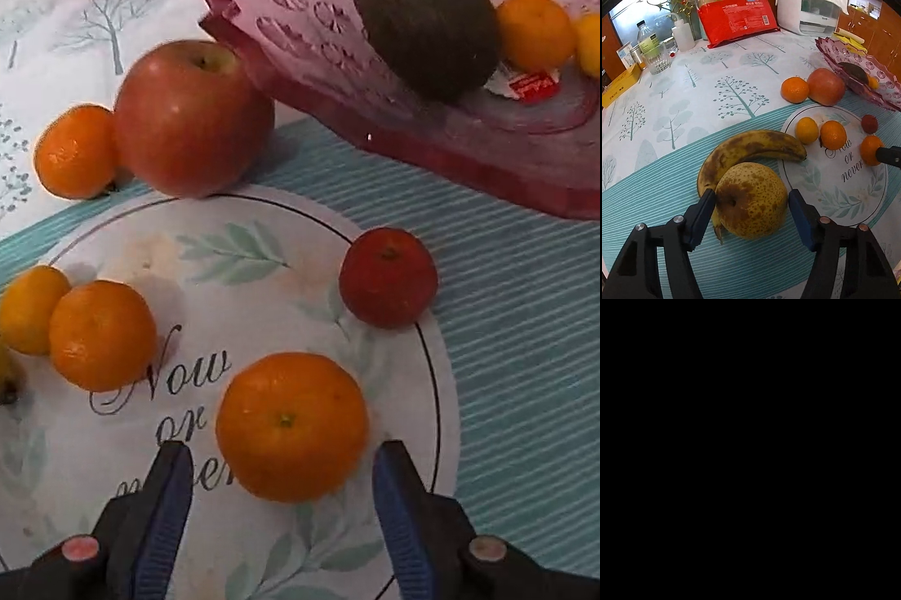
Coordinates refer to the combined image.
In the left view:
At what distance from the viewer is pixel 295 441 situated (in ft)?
0.433

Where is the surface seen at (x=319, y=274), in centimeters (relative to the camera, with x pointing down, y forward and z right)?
(-1.0, 18.8, 0.7)

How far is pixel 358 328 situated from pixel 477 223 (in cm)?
6.5

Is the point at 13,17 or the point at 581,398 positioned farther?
the point at 13,17

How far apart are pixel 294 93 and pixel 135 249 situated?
105 mm

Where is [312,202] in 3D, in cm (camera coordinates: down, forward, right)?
(-4.0, 20.1, 0.5)

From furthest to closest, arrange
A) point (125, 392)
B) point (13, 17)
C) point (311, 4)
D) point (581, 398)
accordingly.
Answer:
point (13, 17)
point (311, 4)
point (125, 392)
point (581, 398)

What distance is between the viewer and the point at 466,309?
0.174 m

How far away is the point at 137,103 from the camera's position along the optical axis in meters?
0.170

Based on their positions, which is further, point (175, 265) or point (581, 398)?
point (175, 265)

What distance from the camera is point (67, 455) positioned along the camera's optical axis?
17.2 centimetres

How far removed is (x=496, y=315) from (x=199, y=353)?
0.110 metres

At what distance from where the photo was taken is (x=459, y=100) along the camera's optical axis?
20.7 cm

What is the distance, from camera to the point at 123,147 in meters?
0.183

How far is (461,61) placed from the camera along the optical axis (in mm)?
176

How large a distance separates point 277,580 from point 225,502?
1.28 inches

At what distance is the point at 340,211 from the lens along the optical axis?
197mm
